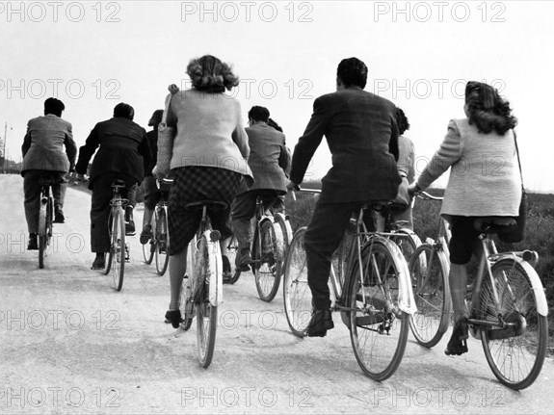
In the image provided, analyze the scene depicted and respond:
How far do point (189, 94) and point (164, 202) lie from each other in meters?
4.31

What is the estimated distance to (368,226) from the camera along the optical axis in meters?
5.66

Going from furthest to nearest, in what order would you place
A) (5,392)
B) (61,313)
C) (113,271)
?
(113,271) > (61,313) > (5,392)

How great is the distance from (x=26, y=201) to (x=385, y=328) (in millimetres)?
6429

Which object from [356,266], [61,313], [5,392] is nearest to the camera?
[5,392]

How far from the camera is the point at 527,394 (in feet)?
16.2

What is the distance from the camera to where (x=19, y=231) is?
44.2ft

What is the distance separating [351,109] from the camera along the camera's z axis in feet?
16.7

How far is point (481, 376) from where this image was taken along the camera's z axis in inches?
207

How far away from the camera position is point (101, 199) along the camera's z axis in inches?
349

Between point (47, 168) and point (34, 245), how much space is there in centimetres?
104

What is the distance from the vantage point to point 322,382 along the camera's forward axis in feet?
16.2

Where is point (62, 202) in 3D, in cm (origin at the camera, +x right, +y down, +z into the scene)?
(-290, -7, 987)

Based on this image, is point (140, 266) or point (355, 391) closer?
point (355, 391)

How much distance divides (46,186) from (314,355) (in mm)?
5520

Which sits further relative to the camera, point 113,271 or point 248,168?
point 113,271

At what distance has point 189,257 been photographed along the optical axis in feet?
18.4

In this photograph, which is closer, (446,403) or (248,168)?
(446,403)

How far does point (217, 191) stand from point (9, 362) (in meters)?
1.90

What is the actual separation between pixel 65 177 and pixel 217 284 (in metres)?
5.63

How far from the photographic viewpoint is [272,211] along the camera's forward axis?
28.5 feet

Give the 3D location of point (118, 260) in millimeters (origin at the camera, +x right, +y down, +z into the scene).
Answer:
(-1785, 595, 8207)

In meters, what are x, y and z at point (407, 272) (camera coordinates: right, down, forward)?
(0.85, 0.42, 4.78)
